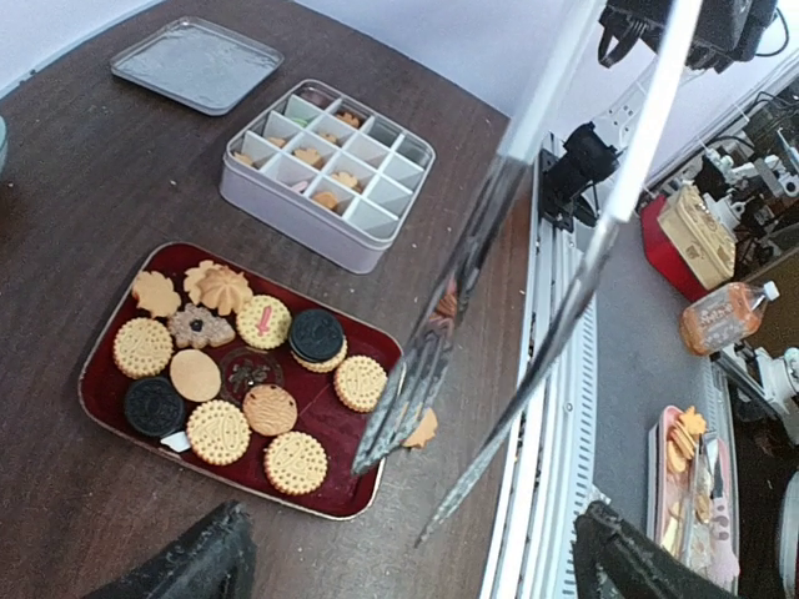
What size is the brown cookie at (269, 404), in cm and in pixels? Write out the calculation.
Actual size ≈ 4.0 cm
Endpoints: (269, 384), (269, 436)
Size in the image = 436 - 384 = 52 px
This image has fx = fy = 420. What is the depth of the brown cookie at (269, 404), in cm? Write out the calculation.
Distance = focal length · actual size / size in the image = 420 · 4.0 / 52 = 32.3 cm
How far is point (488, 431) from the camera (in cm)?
39.9
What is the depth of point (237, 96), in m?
0.443
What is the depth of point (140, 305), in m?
0.273
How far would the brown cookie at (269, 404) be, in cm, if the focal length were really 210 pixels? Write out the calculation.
Distance = focal length · actual size / size in the image = 210 · 4.0 / 52 = 16.2 cm
